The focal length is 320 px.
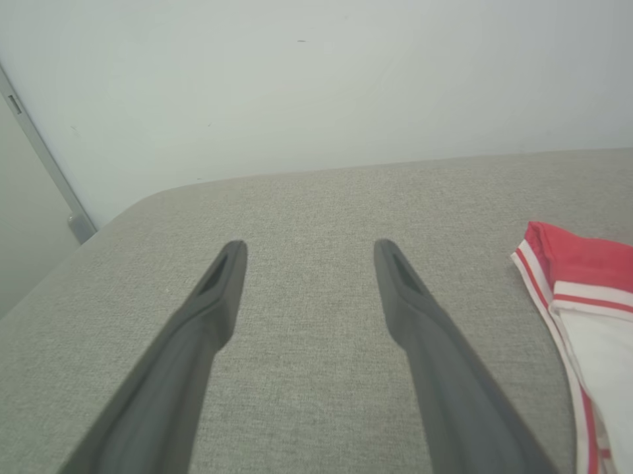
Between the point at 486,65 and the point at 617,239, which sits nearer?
the point at 617,239

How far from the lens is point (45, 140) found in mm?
716

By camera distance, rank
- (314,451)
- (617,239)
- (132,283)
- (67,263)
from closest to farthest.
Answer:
(314,451)
(617,239)
(132,283)
(67,263)

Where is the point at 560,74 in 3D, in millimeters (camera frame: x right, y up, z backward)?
(395, 265, -490)

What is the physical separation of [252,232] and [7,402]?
0.231 meters

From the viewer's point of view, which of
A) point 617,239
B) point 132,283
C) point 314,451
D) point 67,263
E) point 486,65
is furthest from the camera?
point 486,65

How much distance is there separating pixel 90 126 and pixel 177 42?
0.291 meters

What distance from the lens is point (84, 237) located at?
32.42 inches

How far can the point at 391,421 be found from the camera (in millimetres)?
175

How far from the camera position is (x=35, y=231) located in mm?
706

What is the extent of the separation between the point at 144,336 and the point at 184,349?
21.3 cm

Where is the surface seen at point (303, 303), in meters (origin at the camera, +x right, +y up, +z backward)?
(-0.010, -0.050, -0.247)

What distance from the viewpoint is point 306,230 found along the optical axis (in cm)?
32.7

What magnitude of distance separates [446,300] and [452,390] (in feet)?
0.586

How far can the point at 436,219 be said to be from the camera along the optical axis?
0.992ft

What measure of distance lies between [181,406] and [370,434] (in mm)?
140

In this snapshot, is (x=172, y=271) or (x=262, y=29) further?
(x=262, y=29)

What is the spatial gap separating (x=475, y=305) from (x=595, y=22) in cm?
53.5

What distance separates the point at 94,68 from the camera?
600 mm

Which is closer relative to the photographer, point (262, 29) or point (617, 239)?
point (617, 239)

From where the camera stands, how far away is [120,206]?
2.631ft

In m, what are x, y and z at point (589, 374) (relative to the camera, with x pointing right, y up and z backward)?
(0.151, -0.077, -0.171)

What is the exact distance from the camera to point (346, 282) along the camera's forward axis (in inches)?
10.07
